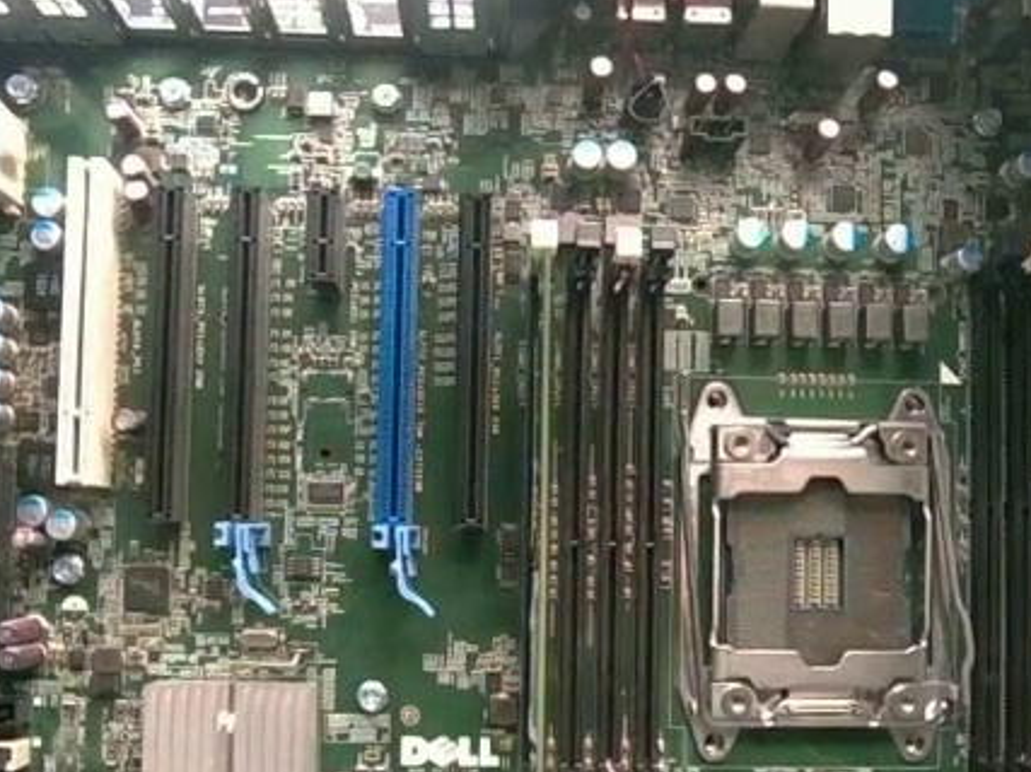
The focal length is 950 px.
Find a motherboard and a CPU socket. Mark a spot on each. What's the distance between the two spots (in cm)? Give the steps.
Motherboard: at (527, 452), depth ≈ 26.5 cm
CPU socket: at (805, 585), depth ≈ 26.6 cm
Offset in the image plane ≈ 8.6 cm
Depth offset = 26.6 - 26.5 = 0.1 cm
Straight-line distance = sqrt(offset in the image plane^2 + depth offset^2) = sqrt(8.6^2 + 0.1^2) = 8.6 cm
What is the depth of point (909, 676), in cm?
26.3
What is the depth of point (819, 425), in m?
0.267
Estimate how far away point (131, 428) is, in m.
0.253
